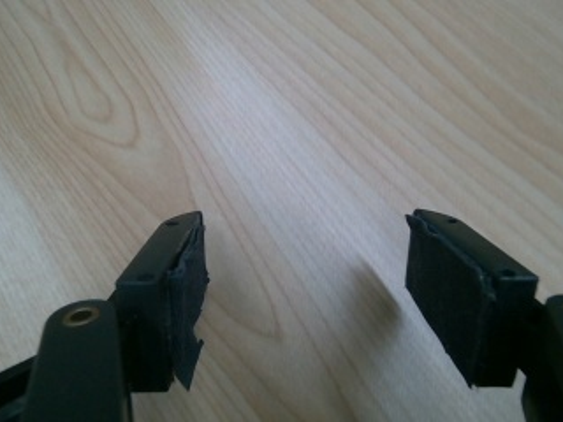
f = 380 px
pixel x=303, y=341 depth estimate (inches) = 4.1
camera depth of pixel x=349, y=34 (inches) = 6.3
lens-to-pixel x=94, y=356 distance (inches) = 2.1
pixel x=488, y=203 camera distance (inches) = 5.2
pixel x=58, y=238 camera depth (inches) = 4.3
Distance (pixel x=488, y=203, pixel x=338, y=315) (inches) = 2.7
3D dist pixel x=345, y=245 to pixel x=349, y=34 (inches) = 3.7
